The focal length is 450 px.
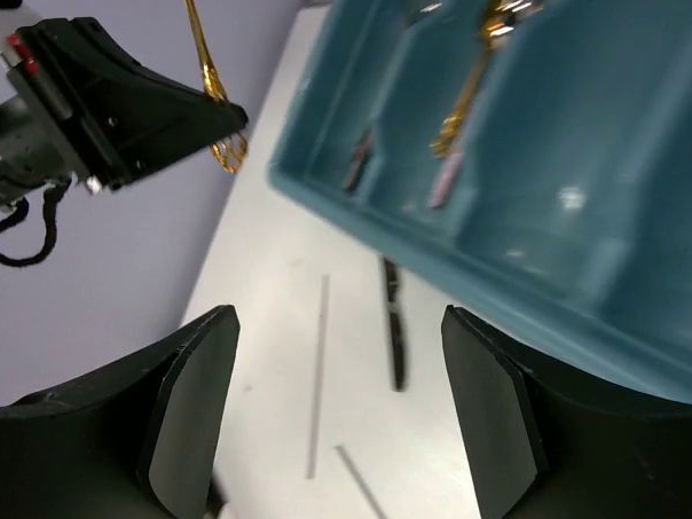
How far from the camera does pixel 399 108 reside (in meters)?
0.43

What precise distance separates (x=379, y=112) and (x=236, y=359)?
1.417 ft

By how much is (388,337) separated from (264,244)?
30.1cm

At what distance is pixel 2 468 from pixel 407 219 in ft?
1.36

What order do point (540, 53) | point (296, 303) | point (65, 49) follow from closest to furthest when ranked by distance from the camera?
point (65, 49)
point (540, 53)
point (296, 303)

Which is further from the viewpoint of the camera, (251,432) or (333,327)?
(251,432)

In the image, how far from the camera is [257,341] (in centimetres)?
64.6

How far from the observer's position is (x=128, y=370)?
3.52 inches

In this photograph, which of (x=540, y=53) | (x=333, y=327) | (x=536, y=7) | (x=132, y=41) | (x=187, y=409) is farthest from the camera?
(x=132, y=41)

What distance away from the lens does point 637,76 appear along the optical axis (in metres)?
0.32

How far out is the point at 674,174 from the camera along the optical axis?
0.839 ft

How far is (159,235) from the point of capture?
0.82m

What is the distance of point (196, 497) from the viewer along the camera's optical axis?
0.11 meters

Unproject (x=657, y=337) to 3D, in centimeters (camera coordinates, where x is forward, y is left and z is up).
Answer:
(28.0, -19.2, -4.8)

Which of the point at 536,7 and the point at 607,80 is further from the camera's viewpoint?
the point at 536,7

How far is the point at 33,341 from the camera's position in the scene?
765mm

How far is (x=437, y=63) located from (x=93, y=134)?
1.039ft

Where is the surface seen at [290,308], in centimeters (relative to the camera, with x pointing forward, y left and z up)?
(60.2, 7.4, -6.5)

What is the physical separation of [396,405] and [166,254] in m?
0.57

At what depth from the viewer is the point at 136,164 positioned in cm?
28.0

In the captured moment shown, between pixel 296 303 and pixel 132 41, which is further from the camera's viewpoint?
pixel 132 41

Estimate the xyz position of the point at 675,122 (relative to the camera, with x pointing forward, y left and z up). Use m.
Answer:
(0.243, -0.177, 0.074)

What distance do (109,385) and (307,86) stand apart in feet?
1.57
